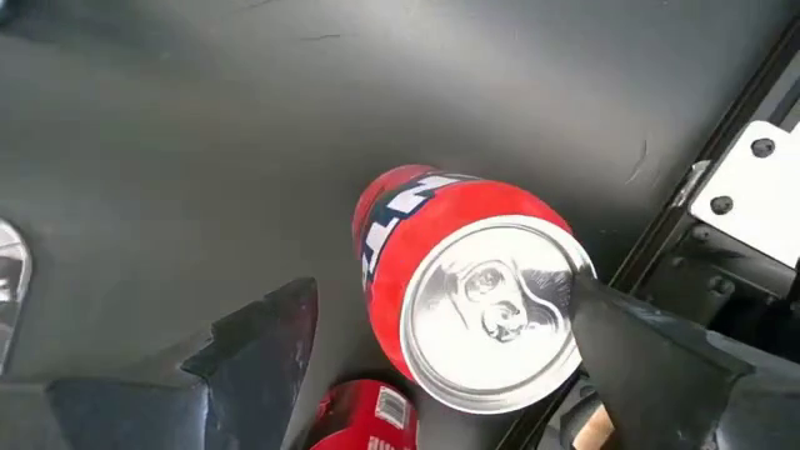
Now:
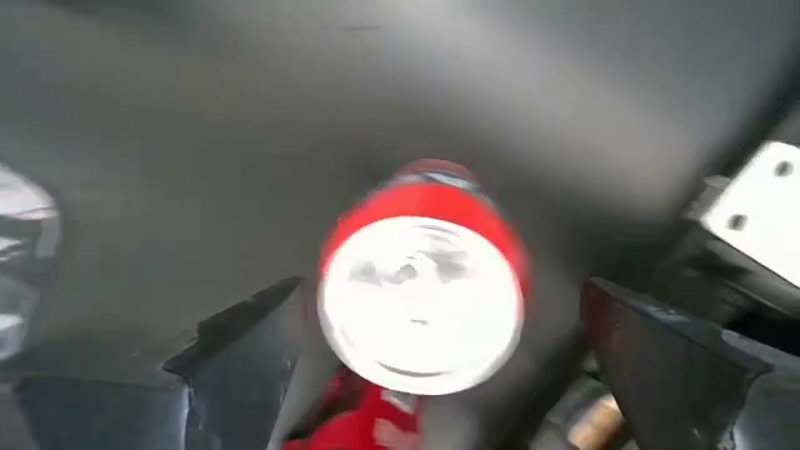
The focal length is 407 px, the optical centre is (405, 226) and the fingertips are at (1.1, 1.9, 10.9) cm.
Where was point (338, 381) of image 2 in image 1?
[328, 403]
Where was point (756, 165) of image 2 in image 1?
[738, 146]
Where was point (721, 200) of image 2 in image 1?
[705, 184]
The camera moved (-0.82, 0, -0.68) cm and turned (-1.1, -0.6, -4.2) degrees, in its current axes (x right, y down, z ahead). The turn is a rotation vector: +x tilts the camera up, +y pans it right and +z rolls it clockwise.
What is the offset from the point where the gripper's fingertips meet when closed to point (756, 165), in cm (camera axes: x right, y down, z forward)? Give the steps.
Match in image 1: (738, 146)
Lens distortion: small
Corrected for the turn = (738, 146) rotated by (1.1, 0.6, 4.2) degrees = (752, 162)
Shift in x = 752 - 756 = -4 px, too small to triangulate
Depth by eye ~ 18.9 cm
Right of the camera ~ 16.6 cm
Down from the camera ~ -2.9 cm
From the fingertips = (right, down, depth) - fingertips = (16.6, -2.9, 18.9) - (1.1, 1.9, 10.9) = (15.5, -4.8, 8.0) cm
Between the fingers? no
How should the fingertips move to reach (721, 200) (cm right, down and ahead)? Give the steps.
Match in image 1: (705, 184)
Lens distortion: small
Corrected for the turn = (705, 184) rotated by (1.1, 0.6, 4.2) degrees = (715, 198)
Shift in x = 715 - 721 = -6 px, too small to triangulate
Depth by eye ~ 19.5 cm
Right of the camera ~ 15.4 cm
Down from the camera ~ -1.3 cm
From the fingertips = (right, down, depth) - fingertips = (15.4, -1.3, 19.5) - (1.1, 1.9, 10.9) = (14.3, -3.2, 8.6) cm
Between the fingers? no
